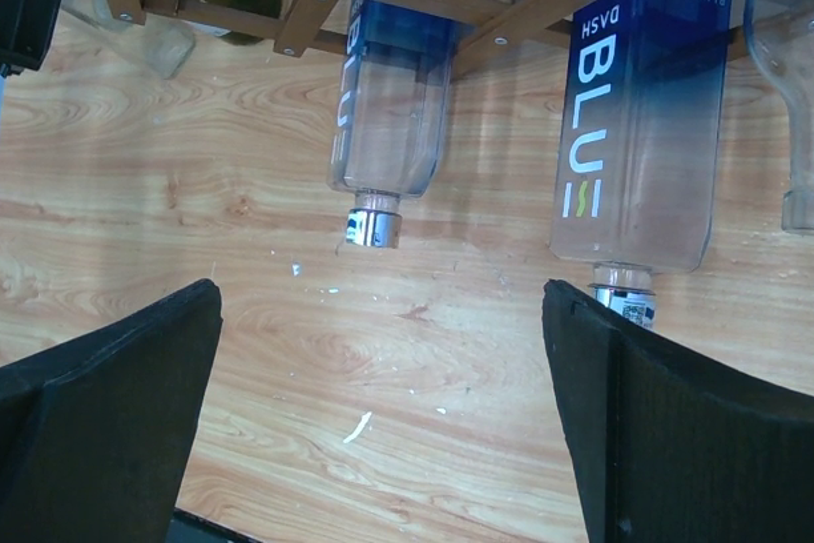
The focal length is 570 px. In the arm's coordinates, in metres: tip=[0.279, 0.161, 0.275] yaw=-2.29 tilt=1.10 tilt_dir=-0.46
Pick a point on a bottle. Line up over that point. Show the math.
Bottle: at (637, 157)
Going straight down, the gripper lands at: (570, 312)
Error right in the image ≈ 0.055 m
Error up in the image ≈ 0.071 m
Image right, in the arm's axes = (cos(yaw), sin(yaw)) = (cos(-2.29), sin(-2.29)) = (-0.659, -0.752)
Image up, in the arm's axes = (-sin(yaw), cos(yaw)) = (0.752, -0.659)
Move = error right * image right + error up * image up = 0.055 * (-0.659, -0.752) + 0.071 * (0.752, -0.659) = (0.017, -0.088) m
New position = tip + move = (0.279, 0.161) + (0.017, -0.088) = (0.296, 0.073) m
Distance to move = sqrt(0.017^2 + (-0.088)^2) = 0.090 m
Lined up already (within 0.02 m)? 0.090 >= 0.02, so no
